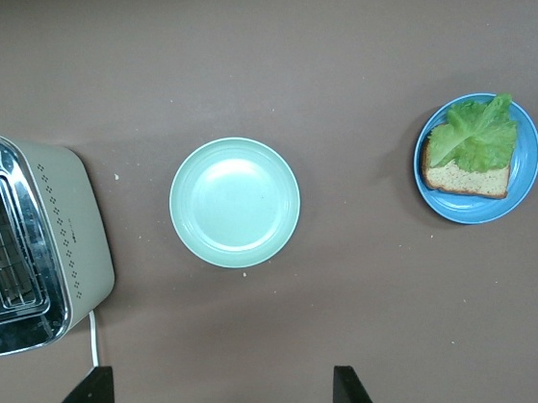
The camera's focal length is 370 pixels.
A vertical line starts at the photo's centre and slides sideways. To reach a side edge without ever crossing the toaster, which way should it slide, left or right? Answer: right
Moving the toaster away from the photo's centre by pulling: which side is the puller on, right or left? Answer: left
